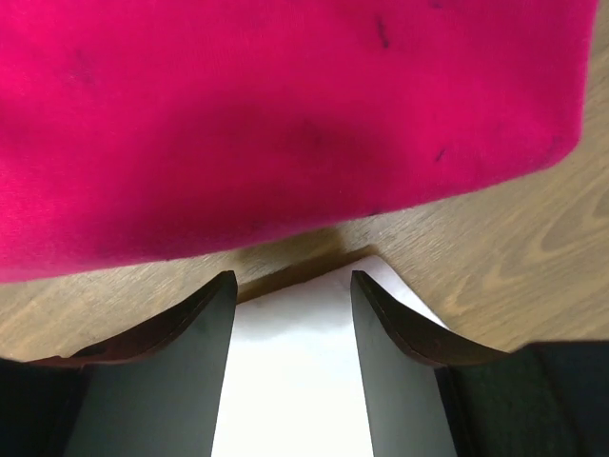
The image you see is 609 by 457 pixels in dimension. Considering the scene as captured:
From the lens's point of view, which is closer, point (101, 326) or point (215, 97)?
point (215, 97)

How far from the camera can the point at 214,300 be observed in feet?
0.384

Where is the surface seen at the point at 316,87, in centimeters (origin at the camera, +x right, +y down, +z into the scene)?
(0.2, -3.2, 8.2)

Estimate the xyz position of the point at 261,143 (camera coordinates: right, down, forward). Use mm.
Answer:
(-10, -20, 85)

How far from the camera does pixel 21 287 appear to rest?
162 mm

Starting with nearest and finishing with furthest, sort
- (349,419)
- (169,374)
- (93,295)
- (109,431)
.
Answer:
(109,431) < (169,374) < (93,295) < (349,419)

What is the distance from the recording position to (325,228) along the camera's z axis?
0.524ft

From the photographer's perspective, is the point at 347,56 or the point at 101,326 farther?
the point at 101,326

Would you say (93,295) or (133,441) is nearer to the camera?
(133,441)

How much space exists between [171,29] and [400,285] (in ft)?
0.420

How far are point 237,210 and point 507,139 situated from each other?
0.227 ft

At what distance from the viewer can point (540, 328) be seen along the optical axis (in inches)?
7.25

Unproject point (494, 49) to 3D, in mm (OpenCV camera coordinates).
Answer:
(42, -41, 84)

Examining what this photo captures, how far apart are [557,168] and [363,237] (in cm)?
8.7

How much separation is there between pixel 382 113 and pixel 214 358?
87 mm

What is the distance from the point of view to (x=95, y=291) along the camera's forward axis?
0.164m

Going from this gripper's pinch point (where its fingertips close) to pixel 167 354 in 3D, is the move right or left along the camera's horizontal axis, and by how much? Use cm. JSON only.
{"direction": "left", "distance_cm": 2.4}

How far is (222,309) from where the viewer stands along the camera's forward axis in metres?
0.127

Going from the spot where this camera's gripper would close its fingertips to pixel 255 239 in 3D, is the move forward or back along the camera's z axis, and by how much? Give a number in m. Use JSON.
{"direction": "back", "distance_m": 0.052}

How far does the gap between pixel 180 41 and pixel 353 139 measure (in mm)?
43

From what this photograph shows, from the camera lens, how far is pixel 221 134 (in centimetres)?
8.4

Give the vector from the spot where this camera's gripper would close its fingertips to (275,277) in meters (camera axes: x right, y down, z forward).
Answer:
(-0.008, 0.001, 0.018)

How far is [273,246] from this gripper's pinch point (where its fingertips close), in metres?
0.021

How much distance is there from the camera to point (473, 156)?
9.3 cm

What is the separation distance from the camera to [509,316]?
18.1cm

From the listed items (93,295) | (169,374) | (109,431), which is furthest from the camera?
(93,295)
